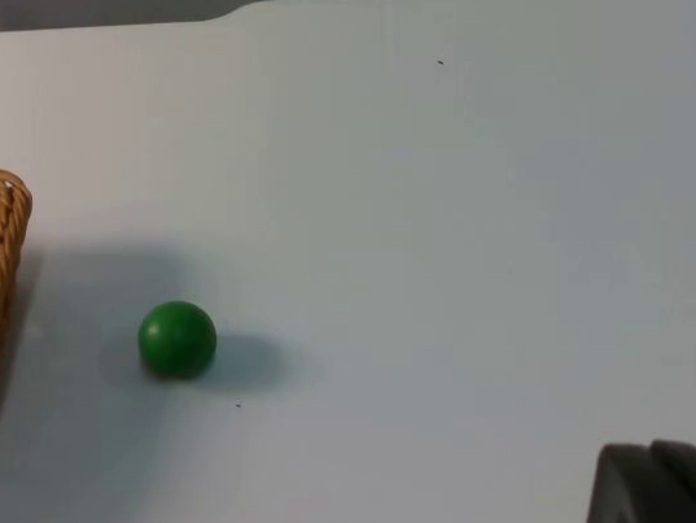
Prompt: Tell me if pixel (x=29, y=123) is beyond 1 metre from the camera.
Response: No

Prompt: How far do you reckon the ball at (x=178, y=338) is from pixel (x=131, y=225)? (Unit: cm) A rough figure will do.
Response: About 14 centimetres apart.

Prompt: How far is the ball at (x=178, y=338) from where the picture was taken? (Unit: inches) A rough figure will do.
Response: Close to 17 inches.

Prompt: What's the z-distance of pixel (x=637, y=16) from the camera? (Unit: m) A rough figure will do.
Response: Roughly 0.73 metres from the viewpoint.

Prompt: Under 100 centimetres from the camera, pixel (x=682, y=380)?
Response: Yes

